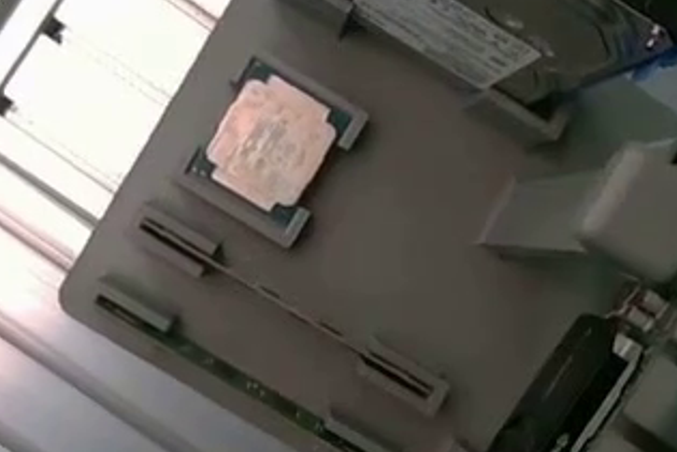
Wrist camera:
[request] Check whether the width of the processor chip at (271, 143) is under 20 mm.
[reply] no
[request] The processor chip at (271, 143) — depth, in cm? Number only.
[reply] 34.7
